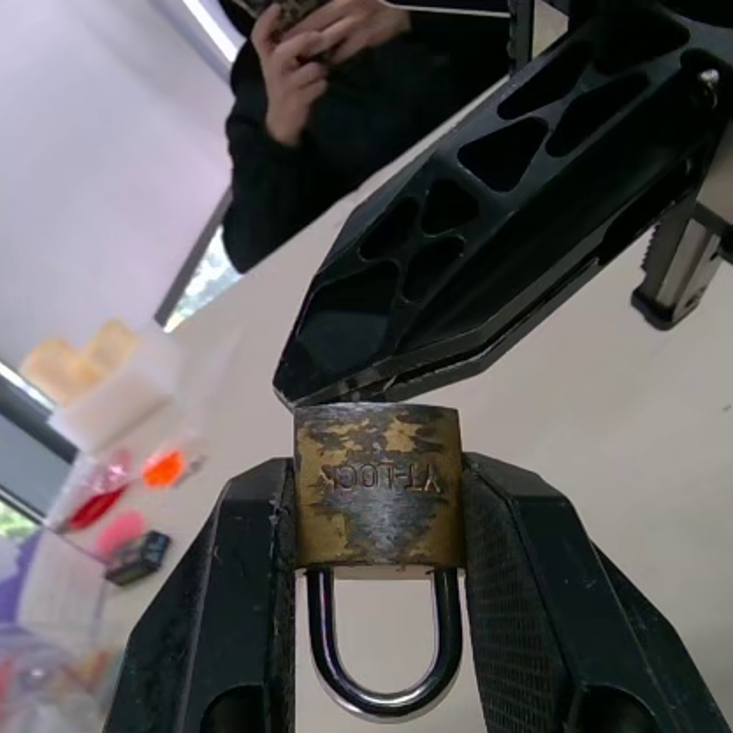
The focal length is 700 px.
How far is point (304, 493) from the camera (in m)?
0.092
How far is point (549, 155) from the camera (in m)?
0.091
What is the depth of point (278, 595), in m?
0.069
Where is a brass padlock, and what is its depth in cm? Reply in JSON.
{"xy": [377, 466], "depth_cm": 8.9}
